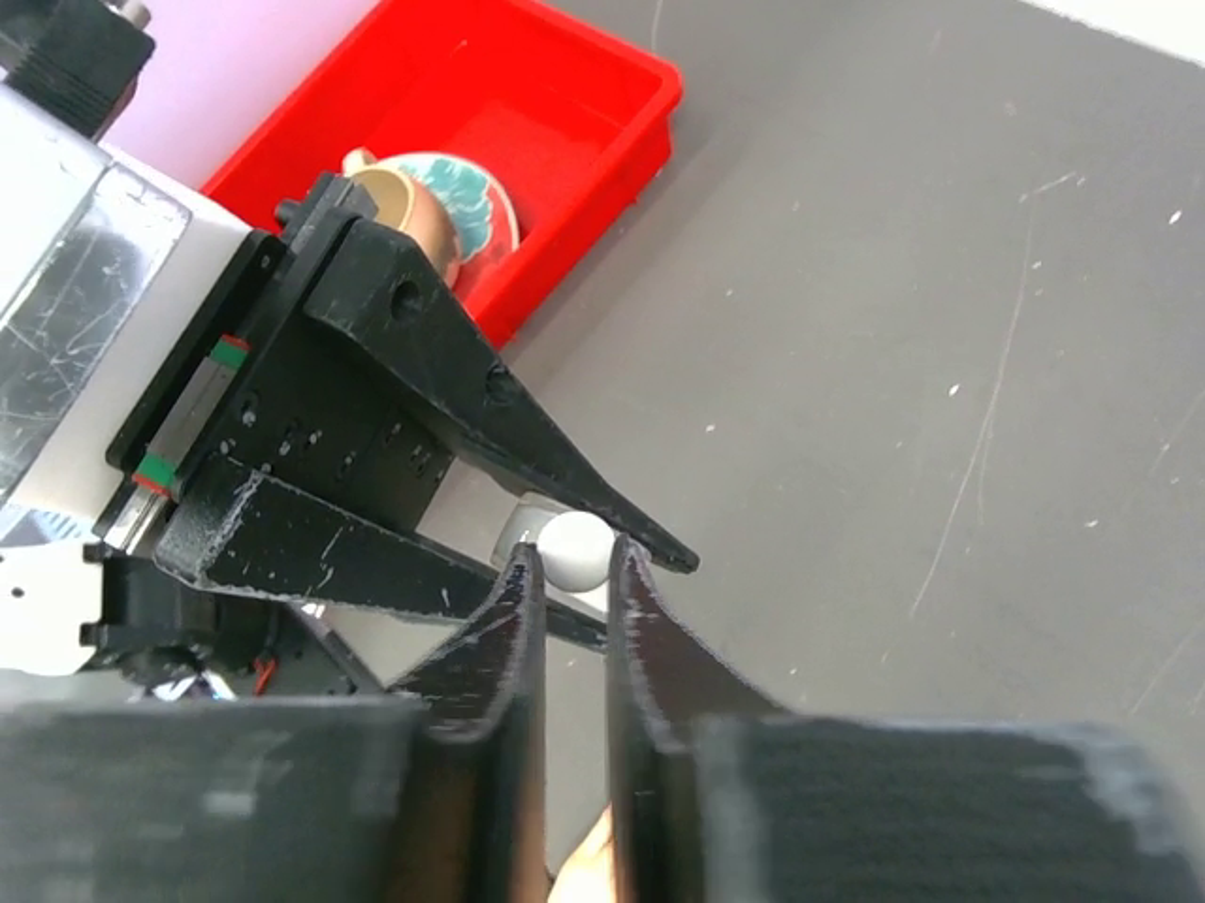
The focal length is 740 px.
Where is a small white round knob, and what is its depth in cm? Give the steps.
Pixel: (575, 540)
Opposite edges: (575, 512), (575, 593)
Size in pixels = 593 - 512 = 81 px
Physical size ~ 1.7 cm
Depth = focal length * physical size / size in pixels = 740 * 1.7 / 81 = 15.5 cm
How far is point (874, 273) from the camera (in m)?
0.52
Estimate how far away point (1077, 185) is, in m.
0.51
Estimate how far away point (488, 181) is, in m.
0.59
